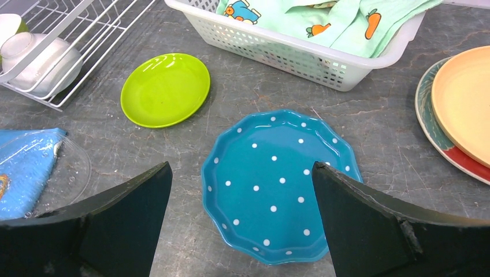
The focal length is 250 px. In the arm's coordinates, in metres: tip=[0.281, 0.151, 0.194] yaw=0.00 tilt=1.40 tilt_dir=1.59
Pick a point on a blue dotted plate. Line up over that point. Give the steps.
Blue dotted plate: at (259, 199)
Where the gripper would land: (259, 222)
Offset right in the picture: about 0.002 m
Offset up in the picture: about 0.028 m
Picture right, in the arm's axes = (cos(yaw), sin(yaw)) = (cos(0.00), sin(0.00)) = (1.000, 0.000)
Picture up, in the arm's axes = (-sin(yaw), cos(yaw)) = (0.000, 1.000)
Move = offset right * picture right + offset up * picture up = 0.002 * (1.000, 0.000) + 0.028 * (0.000, 1.000) = (0.002, 0.028) m
Goal = tip + move = (0.281, 0.151) + (0.002, 0.028) = (0.283, 0.179) m
Distance to move = sqrt(0.002^2 + 0.028^2) = 0.028 m
Lined up before the move (within 0.02 m)? 0.028 >= 0.02, so no
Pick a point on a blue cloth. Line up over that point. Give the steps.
Blue cloth: at (28, 148)
Where the gripper would land: (259, 222)
Offset right in the picture: about -0.357 m
Offset up in the picture: about 0.116 m
Picture right, in the arm's axes = (cos(yaw), sin(yaw)) = (cos(0.00), sin(0.00)) = (1.000, 0.000)
Picture up, in the arm's axes = (-sin(yaw), cos(yaw)) = (0.000, 1.000)
Move = offset right * picture right + offset up * picture up = -0.357 * (1.000, 0.000) + 0.116 * (0.000, 1.000) = (-0.357, 0.116) m
Goal = tip + move = (0.281, 0.151) + (-0.357, 0.116) = (-0.076, 0.267) m
Distance to move = sqrt((-0.357)^2 + 0.116^2) = 0.375 m
Lined up before the move (within 0.02 m)? 0.375 >= 0.02, so no
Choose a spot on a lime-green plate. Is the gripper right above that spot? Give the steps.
Lime-green plate: at (166, 89)
Where the gripper would land: (259, 222)
Offset right in the picture: about -0.151 m
Offset up in the picture: about 0.219 m
Picture right, in the arm's axes = (cos(yaw), sin(yaw)) = (cos(0.00), sin(0.00)) = (1.000, 0.000)
Picture up, in the arm's axes = (-sin(yaw), cos(yaw)) = (0.000, 1.000)
Move = offset right * picture right + offset up * picture up = -0.151 * (1.000, 0.000) + 0.219 * (0.000, 1.000) = (-0.151, 0.219) m
Goal = tip + move = (0.281, 0.151) + (-0.151, 0.219) = (0.130, 0.370) m
Distance to move = sqrt((-0.151)^2 + 0.219^2) = 0.266 m
Lined up (within 0.02 m)? 0.266 >= 0.02, so no
